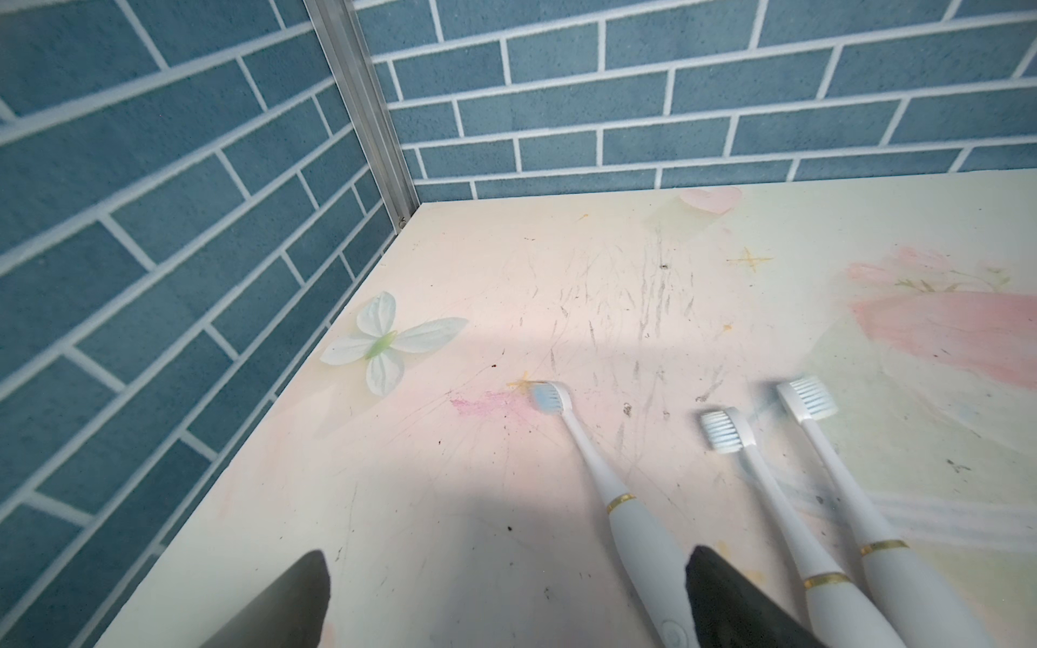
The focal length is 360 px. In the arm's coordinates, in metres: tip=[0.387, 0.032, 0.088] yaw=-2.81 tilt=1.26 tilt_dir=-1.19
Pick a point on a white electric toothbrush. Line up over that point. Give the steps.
White electric toothbrush: at (653, 559)
Spot straight below the gripper: (536, 623)
Gap right in the picture ≈ 0.053 m
Gap up in the picture ≈ 0.019 m
Picture right, in the arm's axes = (cos(yaw), sin(yaw)) = (cos(-2.81), sin(-2.81)) = (-0.946, -0.326)
Picture up, in the arm's axes = (-sin(yaw), cos(yaw)) = (0.326, -0.946)
Move = gap right * picture right + gap up * picture up = 0.053 * (-0.946, -0.326) + 0.019 * (0.326, -0.946) = (-0.044, -0.035) m
Goal = tip + move = (0.387, 0.032) + (-0.044, -0.035) = (0.343, -0.003) m
Length of the move = sqrt((-0.044)^2 + (-0.035)^2) = 0.056 m
Lined up before moving (within 0.02 m)? 0.056 >= 0.02, so no
